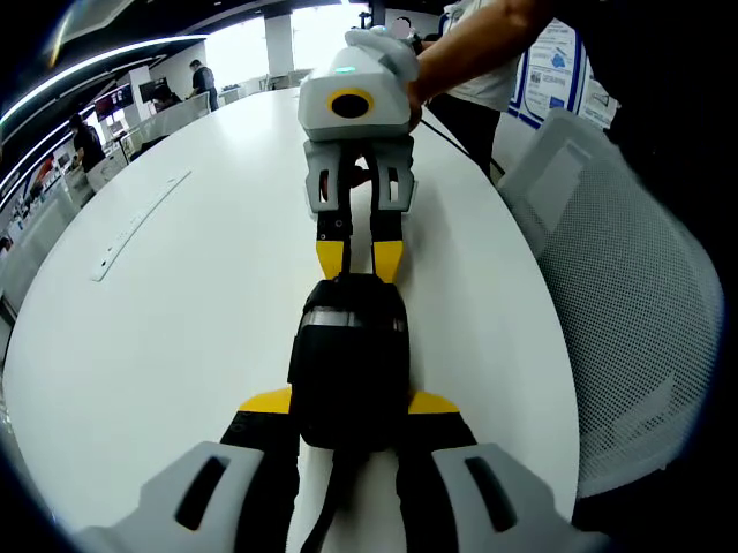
Input: Please compute the straight-line distance between the point at column 352, row 358 and the spot at pixel column 277, row 343.
Output: Close to 10.8 centimeters.
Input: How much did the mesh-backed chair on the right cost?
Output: Can't tell from the photo.
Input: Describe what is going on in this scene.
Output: In an office, two grippers with yellow-tipped fingers meet over a white table, with a dark object between the fingers of the nearer one. Someone's arm reaches in to hold the far gripper, and a mesh chair stands at the right. Other people and desks are visible in the background.
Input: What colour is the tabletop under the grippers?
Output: The tabletop is white.
Input: Compared with the point at column 352, row 358, is the spot at pixel column 195, row 199 closer to the camera?
Output: No
